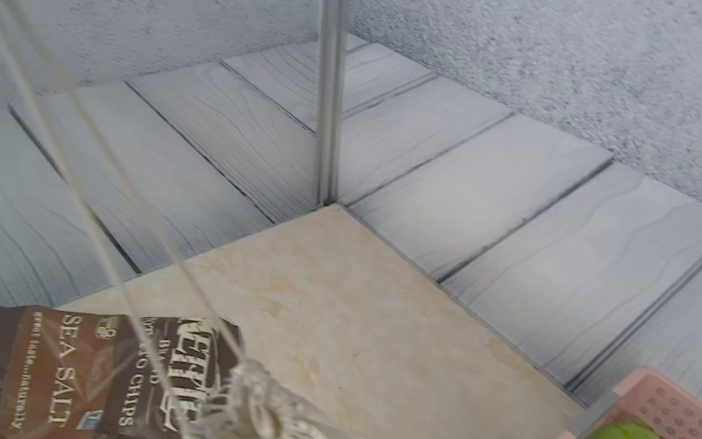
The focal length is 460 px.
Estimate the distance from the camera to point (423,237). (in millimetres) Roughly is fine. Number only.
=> 680
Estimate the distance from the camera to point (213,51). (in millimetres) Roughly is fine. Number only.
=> 810
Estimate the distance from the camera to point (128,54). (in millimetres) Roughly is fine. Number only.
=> 736
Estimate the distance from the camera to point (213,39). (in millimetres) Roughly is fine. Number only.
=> 798
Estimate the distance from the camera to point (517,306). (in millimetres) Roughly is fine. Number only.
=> 580
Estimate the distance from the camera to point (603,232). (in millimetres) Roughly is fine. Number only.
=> 586
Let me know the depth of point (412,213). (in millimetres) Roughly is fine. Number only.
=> 686
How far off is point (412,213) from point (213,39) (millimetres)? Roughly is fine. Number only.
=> 426
